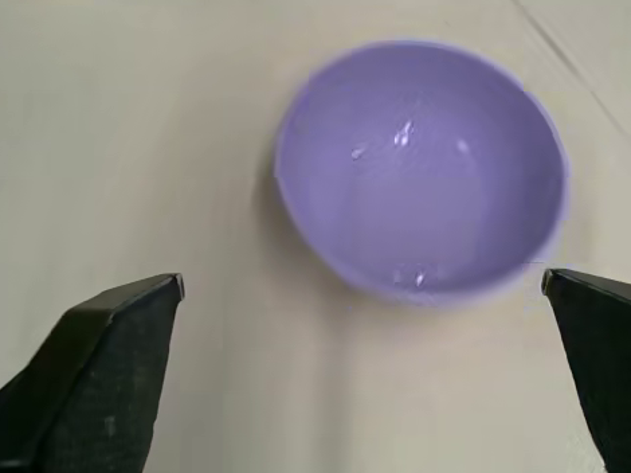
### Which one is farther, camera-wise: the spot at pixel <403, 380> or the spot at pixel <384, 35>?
the spot at pixel <384, 35>

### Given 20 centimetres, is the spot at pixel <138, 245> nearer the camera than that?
no

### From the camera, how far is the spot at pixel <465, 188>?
27 centimetres

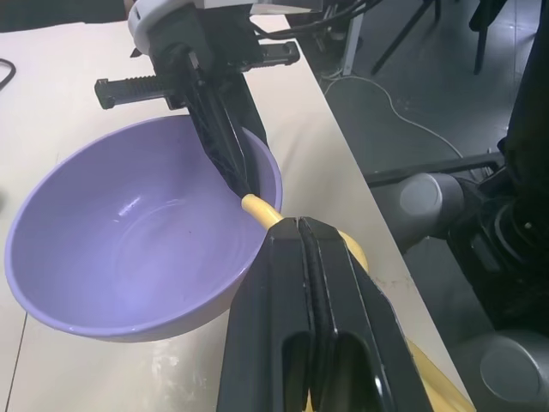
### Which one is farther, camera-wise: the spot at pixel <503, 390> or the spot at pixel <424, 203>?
the spot at pixel <424, 203>

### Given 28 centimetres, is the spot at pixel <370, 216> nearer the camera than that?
no

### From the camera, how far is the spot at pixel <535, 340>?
34 centimetres

